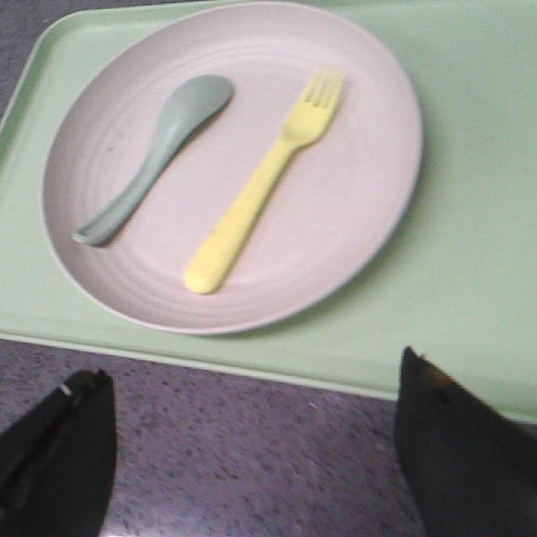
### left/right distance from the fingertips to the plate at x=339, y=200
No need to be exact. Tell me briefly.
Should be 0.05 meters to the right.

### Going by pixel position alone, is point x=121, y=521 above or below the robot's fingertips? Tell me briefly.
In the picture, point x=121, y=521 is below the robot's fingertips.

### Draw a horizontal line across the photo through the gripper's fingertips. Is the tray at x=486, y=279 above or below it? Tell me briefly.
In the photo, the tray at x=486, y=279 is above the gripper's fingertips.

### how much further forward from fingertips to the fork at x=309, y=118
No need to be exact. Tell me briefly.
The fork: 0.25 meters.

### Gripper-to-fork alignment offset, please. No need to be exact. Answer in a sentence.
Move 0.04 meters to the right and 0.03 meters up to align with the fork.

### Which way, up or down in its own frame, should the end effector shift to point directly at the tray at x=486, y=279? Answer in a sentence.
In the gripper's own frame, pointing straight at the tray at x=486, y=279 requires the gripper to move down.

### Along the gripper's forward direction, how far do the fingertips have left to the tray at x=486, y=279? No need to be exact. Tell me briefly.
Still 0.16 meters.

